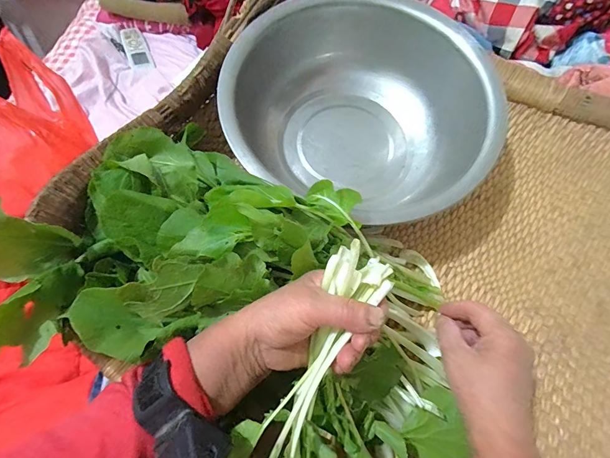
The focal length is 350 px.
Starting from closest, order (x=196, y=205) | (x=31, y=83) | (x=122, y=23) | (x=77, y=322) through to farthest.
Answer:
(x=77, y=322), (x=196, y=205), (x=31, y=83), (x=122, y=23)

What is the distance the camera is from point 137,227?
296 millimetres

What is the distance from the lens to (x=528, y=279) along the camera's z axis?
1.450 feet

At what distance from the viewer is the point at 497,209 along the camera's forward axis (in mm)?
485

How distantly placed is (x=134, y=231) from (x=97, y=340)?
0.092 meters

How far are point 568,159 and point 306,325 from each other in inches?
18.56

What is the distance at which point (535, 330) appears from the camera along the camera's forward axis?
0.409 m

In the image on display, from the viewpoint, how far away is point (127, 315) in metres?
0.279

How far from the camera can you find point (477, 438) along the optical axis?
10.33 inches

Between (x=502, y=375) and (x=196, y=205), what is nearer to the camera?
(x=502, y=375)

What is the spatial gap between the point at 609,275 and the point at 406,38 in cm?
38.1

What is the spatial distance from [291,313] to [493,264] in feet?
1.036

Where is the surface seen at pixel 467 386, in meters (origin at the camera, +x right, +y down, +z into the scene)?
(0.124, 0.122, 0.279)

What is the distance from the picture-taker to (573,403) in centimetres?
36.5

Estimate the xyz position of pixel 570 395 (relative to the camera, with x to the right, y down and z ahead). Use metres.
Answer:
(0.265, 0.167, 0.370)

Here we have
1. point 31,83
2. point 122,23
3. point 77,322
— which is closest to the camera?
point 77,322

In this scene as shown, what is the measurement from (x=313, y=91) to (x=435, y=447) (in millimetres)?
464

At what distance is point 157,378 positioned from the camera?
0.788 feet

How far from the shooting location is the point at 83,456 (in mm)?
225

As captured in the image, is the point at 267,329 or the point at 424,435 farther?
the point at 424,435

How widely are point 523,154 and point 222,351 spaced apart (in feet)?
1.621

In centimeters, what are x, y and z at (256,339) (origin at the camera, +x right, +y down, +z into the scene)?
(-3.7, 8.2, 25.8)
